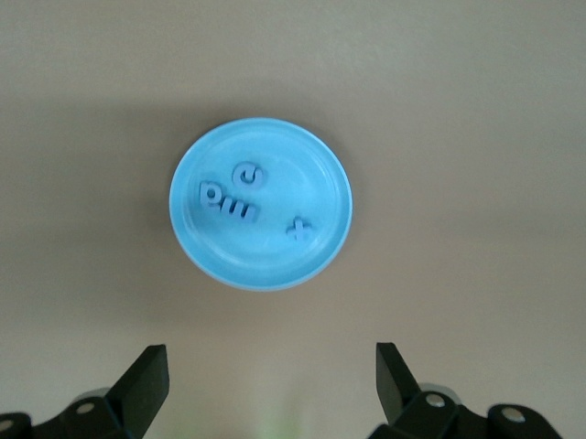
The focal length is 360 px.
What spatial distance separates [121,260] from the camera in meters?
0.425

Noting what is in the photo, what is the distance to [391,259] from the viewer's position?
0.440 meters

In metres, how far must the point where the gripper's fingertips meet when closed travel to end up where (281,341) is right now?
0.333

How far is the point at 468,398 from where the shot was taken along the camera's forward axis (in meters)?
0.536

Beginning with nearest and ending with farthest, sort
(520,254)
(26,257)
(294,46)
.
(294,46), (26,257), (520,254)

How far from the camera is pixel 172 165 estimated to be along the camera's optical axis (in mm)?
385

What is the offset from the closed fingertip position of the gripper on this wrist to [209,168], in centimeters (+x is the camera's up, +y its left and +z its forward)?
(11.6, 8.1, 21.4)

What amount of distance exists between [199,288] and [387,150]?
0.281 metres

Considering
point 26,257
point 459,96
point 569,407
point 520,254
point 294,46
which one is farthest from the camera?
point 569,407

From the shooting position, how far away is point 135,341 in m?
0.470

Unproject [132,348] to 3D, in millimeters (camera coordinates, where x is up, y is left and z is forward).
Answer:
(-173, 220, 474)

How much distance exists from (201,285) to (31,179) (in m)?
0.221

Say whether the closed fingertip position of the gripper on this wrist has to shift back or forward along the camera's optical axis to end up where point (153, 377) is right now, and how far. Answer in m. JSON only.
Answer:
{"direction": "back", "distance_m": 0.031}

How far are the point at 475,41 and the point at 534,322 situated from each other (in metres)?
0.380

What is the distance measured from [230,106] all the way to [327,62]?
0.108 m

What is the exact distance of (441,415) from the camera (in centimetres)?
9.7

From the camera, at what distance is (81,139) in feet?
1.215

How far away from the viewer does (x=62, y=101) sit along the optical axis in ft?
1.166

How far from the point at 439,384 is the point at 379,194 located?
32.0 centimetres

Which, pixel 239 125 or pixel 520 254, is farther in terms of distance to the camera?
pixel 520 254

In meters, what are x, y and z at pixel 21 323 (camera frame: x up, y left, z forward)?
(-0.132, 0.352, 0.452)

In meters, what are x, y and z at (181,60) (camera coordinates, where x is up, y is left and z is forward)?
(0.158, 0.112, 0.347)

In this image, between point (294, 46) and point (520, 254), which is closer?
point (294, 46)

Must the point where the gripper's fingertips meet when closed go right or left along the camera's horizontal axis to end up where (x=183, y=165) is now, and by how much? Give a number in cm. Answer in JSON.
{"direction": "left", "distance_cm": 10.4}

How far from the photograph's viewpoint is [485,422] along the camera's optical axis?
99 millimetres

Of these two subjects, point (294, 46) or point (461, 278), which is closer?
point (294, 46)

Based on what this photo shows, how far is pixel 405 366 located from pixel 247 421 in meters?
0.492
